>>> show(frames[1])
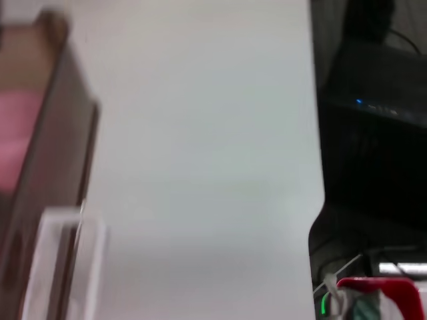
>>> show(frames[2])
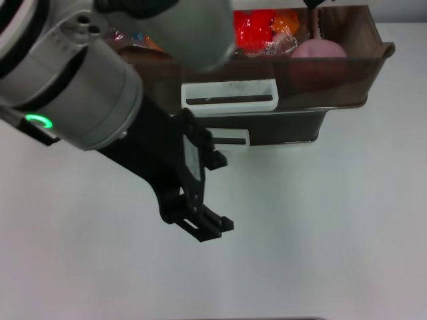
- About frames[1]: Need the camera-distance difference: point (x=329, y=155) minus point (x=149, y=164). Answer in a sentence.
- Along the depth axis, point (x=329, y=155) lies beyond point (x=149, y=164) by 63.8 cm.
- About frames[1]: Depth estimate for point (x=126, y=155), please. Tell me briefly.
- The depth at point (x=126, y=155) is 51.9 cm.
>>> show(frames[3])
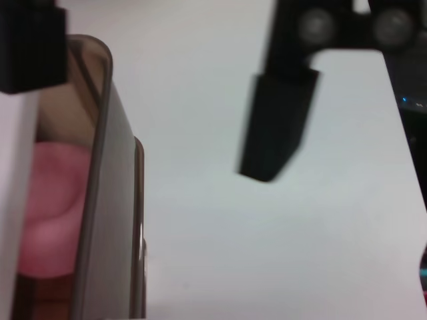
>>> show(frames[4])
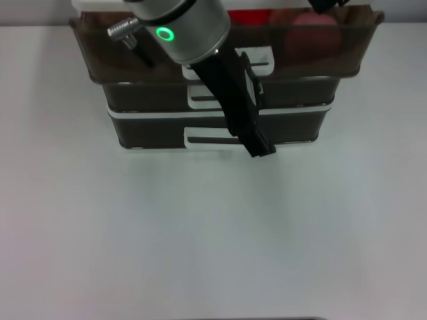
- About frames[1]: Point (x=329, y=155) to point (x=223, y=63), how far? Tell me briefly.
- The 3D distance between point (x=329, y=155) and point (x=223, y=63) comes to 65.0 cm.
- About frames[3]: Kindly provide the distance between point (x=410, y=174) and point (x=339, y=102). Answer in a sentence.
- The vector from point (x=410, y=174) to point (x=339, y=102) has a length of 11.8 cm.
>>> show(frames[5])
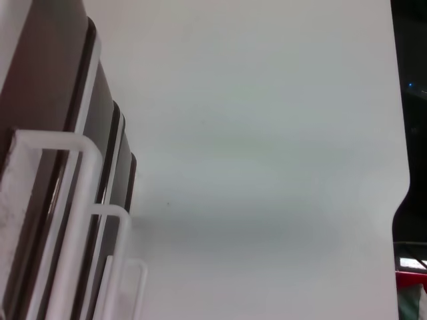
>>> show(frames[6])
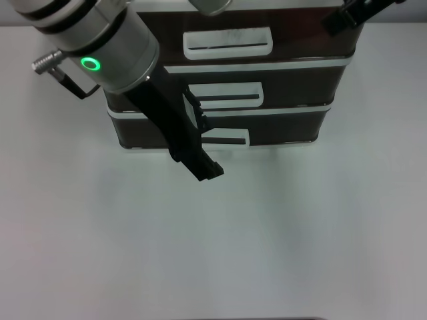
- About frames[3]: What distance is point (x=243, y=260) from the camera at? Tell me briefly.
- The photo places point (x=243, y=260) at a depth of 41.3 cm.
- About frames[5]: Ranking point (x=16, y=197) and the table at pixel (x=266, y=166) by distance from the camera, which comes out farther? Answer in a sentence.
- Comparing point (x=16, y=197) with the table at pixel (x=266, y=166), the object at greater depth is the table at pixel (x=266, y=166).
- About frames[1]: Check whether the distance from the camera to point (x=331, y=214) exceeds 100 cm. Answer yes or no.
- Yes.
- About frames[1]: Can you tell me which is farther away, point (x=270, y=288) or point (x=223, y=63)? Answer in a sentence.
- Between point (x=270, y=288) and point (x=223, y=63), the one lying at greater depth is point (x=223, y=63).
